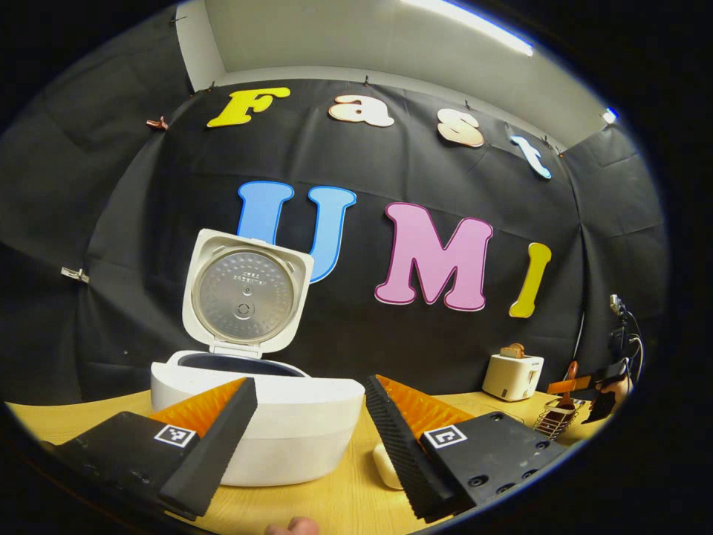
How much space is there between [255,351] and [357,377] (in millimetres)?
350

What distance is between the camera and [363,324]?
2.054ft

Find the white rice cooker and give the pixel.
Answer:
(284, 420)

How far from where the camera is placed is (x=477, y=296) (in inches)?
25.39

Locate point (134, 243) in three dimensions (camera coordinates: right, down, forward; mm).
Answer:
(-688, -97, 500)

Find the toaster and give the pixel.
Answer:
(512, 375)

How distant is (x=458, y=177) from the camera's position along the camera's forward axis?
68.6 centimetres

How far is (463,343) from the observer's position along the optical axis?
2.166ft

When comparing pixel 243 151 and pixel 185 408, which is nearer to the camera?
pixel 185 408

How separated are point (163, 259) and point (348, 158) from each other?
0.679m

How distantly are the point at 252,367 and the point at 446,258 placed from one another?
0.572m

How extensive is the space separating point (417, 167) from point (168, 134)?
3.194 ft

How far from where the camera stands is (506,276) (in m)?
0.656

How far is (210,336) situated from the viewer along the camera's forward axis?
36.6 cm

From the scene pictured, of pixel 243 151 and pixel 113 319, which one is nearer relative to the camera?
pixel 113 319

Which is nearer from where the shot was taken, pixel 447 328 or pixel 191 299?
pixel 191 299

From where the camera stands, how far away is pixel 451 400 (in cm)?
61.7

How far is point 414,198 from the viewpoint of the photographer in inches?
25.86

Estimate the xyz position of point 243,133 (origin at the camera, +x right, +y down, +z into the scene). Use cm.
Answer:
(-38.0, -56.2, 65.9)

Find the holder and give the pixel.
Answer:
[555,420]
